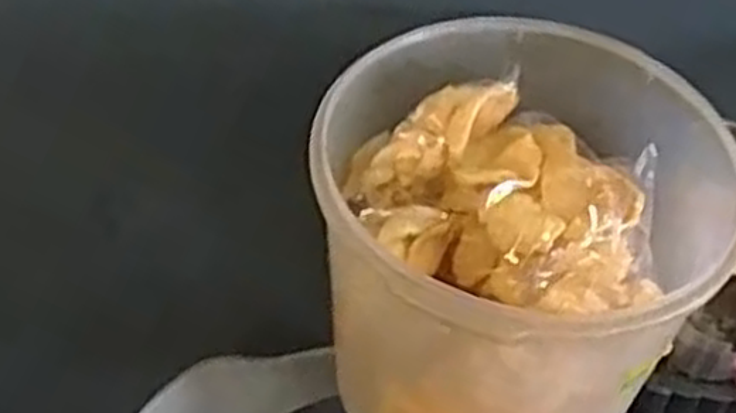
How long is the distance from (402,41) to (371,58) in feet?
0.098

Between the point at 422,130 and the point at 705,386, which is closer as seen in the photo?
the point at 422,130

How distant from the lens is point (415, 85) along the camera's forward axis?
2.526ft

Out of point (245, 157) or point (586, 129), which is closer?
point (586, 129)

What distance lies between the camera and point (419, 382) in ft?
2.396

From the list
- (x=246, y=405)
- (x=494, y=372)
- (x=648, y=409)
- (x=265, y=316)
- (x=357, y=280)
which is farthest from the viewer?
(x=265, y=316)

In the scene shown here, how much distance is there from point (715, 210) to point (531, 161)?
13.3cm

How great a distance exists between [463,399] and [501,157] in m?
0.180

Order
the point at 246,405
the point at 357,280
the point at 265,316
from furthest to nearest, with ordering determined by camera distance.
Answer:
1. the point at 265,316
2. the point at 246,405
3. the point at 357,280

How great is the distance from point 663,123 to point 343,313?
310 millimetres

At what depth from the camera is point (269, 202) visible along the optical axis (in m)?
1.018

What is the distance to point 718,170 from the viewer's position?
0.705 metres

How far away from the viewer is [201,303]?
1.031m

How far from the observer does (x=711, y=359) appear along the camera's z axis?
2.730 ft

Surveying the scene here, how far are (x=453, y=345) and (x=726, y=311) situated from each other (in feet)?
1.042

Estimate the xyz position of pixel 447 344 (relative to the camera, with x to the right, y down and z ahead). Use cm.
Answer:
(5.5, 9.5, 68.8)

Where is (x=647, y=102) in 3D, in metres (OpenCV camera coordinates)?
(0.234, -0.087, 0.835)

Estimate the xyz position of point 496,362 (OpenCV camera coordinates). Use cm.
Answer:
(8.4, 10.2, 64.9)

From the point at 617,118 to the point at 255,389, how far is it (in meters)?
0.413

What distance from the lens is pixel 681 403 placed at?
836 mm

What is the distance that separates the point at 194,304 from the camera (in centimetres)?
103.0

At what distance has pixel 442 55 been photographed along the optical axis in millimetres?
766

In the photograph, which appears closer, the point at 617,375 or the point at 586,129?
the point at 617,375
